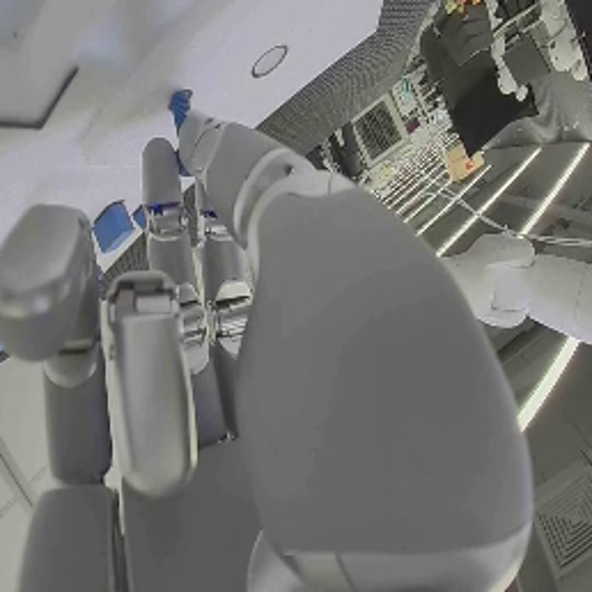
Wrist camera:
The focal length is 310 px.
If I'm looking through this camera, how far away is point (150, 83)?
~9.5 cm
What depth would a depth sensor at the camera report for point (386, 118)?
~218.6 cm
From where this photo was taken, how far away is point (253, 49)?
~11.9 cm
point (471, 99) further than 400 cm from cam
nope
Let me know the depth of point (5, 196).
~8.3 cm
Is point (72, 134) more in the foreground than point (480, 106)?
yep
